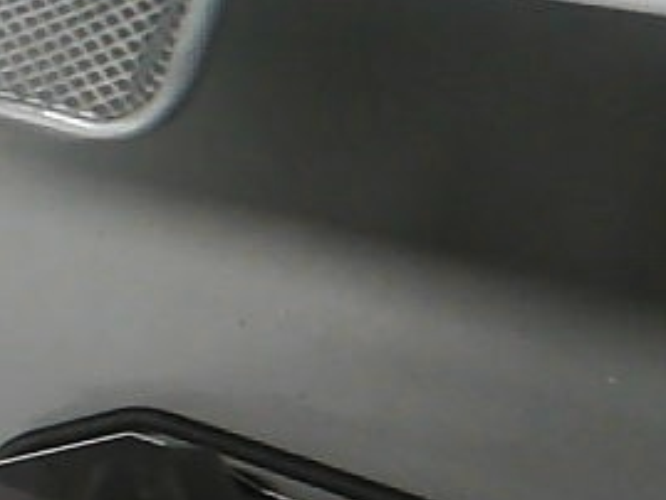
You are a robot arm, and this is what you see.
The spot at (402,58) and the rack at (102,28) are 0.821 metres apart.
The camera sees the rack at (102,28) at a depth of 0.245 metres.
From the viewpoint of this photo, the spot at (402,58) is 1.051 metres away.
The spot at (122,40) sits 0.235 metres from the camera.
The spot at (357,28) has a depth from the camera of 1.061 metres.
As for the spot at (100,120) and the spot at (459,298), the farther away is the spot at (459,298).
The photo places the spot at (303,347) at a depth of 1.061 metres.
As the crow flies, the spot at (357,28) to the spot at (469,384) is 0.315 metres.
